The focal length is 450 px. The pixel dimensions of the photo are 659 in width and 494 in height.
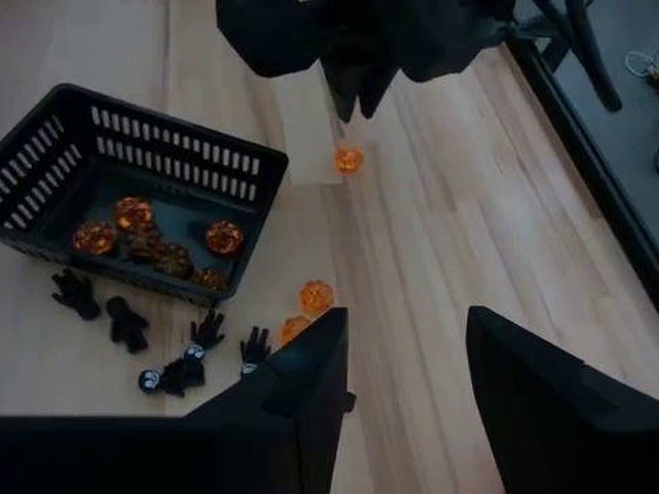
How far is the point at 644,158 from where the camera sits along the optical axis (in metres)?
1.839

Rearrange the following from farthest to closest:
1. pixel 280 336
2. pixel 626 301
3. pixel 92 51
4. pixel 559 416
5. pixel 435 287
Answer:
pixel 92 51
pixel 626 301
pixel 435 287
pixel 280 336
pixel 559 416

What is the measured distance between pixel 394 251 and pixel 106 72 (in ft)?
0.927

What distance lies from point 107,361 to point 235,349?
0.070 metres

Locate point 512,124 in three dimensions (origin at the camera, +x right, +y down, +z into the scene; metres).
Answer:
(0.193, -0.129, 0.454)

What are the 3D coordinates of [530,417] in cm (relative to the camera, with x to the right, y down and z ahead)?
(3.3, 2.8, 6.9)

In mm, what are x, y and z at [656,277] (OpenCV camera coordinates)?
(279, 26, 357)

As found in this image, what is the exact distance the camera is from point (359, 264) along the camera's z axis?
327mm

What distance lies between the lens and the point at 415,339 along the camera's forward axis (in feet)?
0.991

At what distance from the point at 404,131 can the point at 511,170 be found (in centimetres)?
10.9

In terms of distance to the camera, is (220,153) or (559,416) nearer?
(559,416)

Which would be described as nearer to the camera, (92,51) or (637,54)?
(92,51)

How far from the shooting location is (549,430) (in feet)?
0.209

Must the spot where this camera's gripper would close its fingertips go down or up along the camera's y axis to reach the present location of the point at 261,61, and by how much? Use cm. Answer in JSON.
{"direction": "up", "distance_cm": 12.2}

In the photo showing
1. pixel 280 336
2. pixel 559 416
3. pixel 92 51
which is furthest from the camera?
pixel 92 51

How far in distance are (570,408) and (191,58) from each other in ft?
1.422

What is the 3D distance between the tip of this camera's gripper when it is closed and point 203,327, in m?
0.193

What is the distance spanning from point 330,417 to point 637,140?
2.346 metres

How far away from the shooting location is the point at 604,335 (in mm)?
332

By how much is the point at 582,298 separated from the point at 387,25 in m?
0.261

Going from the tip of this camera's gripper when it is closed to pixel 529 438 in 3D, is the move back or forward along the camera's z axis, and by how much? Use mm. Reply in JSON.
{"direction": "back", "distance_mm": 38}

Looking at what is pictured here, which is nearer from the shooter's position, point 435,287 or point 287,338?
point 287,338

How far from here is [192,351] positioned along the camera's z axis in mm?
262

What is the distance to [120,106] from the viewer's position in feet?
0.968

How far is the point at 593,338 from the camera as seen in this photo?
12.95 inches

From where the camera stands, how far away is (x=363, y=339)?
0.295 metres

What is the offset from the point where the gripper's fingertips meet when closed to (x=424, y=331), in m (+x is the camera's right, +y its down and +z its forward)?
(0.048, 0.040, 0.199)
